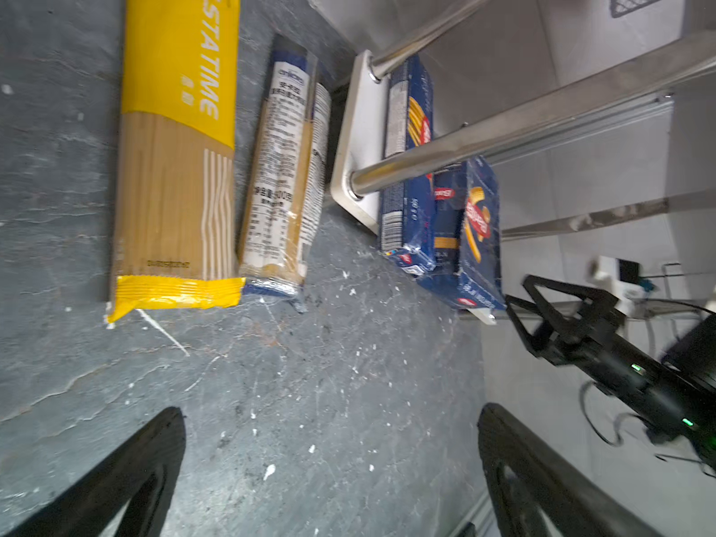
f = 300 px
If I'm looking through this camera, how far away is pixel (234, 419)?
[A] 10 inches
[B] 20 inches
[A] 10 inches
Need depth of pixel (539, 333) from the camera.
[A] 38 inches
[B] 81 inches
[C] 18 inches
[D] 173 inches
[C] 18 inches
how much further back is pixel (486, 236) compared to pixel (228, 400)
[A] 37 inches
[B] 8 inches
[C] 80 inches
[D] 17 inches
[B] 8 inches
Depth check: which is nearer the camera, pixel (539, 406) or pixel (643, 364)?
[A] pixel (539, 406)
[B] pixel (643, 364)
[B] pixel (643, 364)
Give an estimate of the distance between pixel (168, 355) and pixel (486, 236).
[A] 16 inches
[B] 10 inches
[A] 16 inches
